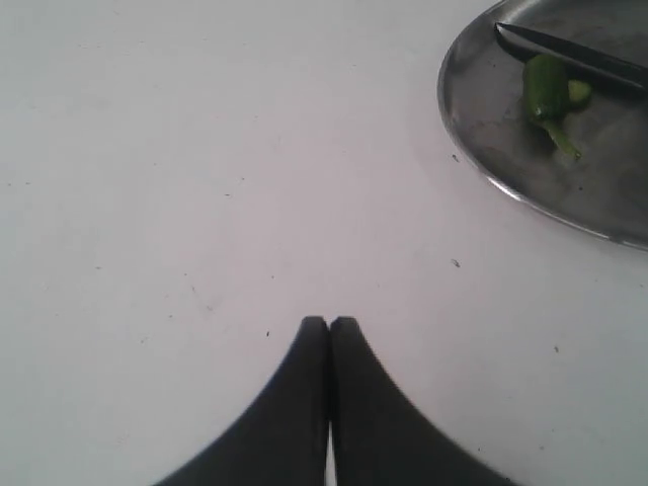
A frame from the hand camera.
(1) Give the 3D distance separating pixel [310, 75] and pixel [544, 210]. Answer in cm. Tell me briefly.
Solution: Straight line: 20.0 cm.
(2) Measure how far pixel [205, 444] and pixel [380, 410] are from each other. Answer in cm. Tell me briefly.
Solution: About 15.3 cm apart.
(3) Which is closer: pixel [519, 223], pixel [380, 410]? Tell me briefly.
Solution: The nearer one is pixel [380, 410].
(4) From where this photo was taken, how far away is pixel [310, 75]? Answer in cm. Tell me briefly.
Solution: Around 37.3 cm.
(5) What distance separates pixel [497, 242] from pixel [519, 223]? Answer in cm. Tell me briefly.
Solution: Somewhere around 1.7 cm.
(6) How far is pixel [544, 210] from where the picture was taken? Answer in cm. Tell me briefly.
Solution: The camera is 24.9 cm from pixel [544, 210].
